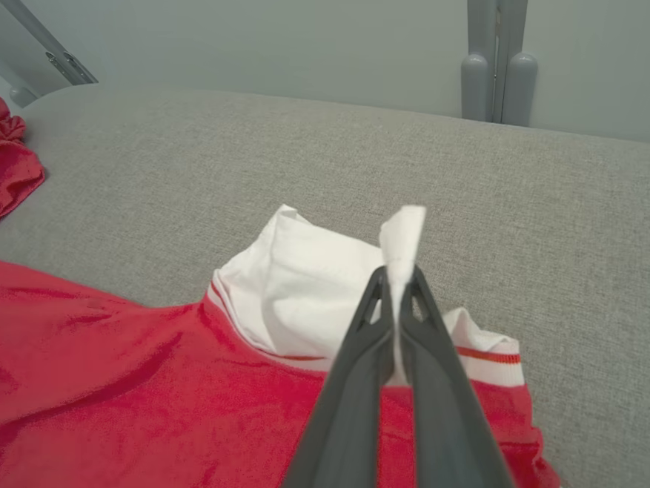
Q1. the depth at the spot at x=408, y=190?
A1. 0.247m

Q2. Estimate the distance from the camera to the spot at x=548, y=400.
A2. 0.155m

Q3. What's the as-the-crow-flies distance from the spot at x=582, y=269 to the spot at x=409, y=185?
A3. 0.120m

